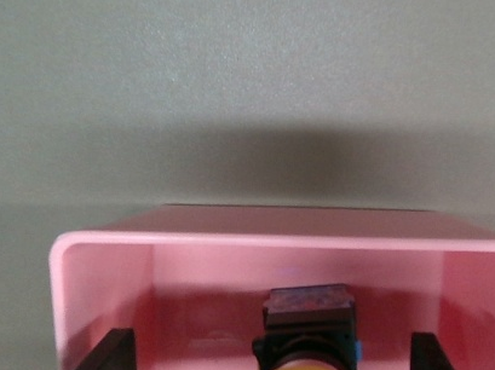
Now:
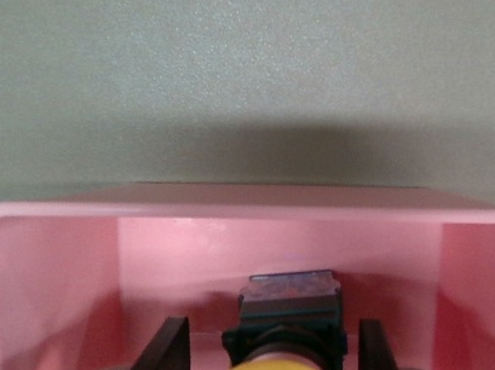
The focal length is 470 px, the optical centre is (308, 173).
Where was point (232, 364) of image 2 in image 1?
[263, 369]
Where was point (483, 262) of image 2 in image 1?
[480, 279]
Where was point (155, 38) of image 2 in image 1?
[190, 75]
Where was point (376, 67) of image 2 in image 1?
[387, 102]
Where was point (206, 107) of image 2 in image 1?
[234, 136]
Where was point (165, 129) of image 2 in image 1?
[197, 156]
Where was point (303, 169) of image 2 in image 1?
[320, 193]
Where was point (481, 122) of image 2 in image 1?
[479, 152]
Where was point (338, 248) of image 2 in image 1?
[350, 263]
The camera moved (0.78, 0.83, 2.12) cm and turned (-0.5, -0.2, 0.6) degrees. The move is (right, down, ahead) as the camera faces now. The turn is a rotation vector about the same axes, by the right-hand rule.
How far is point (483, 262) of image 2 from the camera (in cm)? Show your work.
In image 1: (480, 279)
Lens distortion: small
Corrected for the turn = (480, 279) rotated by (0.5, 0.2, -0.6) degrees = (483, 273)
Parallax in y = 273 − 262 = 11 px
Pixels from centre = 273 − 173 = 100 px
Depth = (focal length × move down − pixels from centre × move ahead) ÷ parallax = (470 × 0.83 − 100 × 2.12) ÷ 11 = (390.1 − 212) ÷ 11 = 178.1 ÷ 11 = 16.2 cm
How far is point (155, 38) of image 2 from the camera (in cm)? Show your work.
In image 1: (190, 75)
Lens distortion: small
Corrected for the turn = (190, 75) rotated by (0.5, 0.2, -0.6) degrees = (190, 72)
Parallax in x = 190 − 155 = 35 px
Pixels from centre = 190 − 308 = -118 px
Depth = (focal length × move right − pixels from centre × move ahead) ÷ parallax = (470 × 0.78 − (-118) × 2.12) ÷ 35 = (366.6 − (-250.16)) ÷ 35 = 616.76 ÷ 35 = 17.6 cm
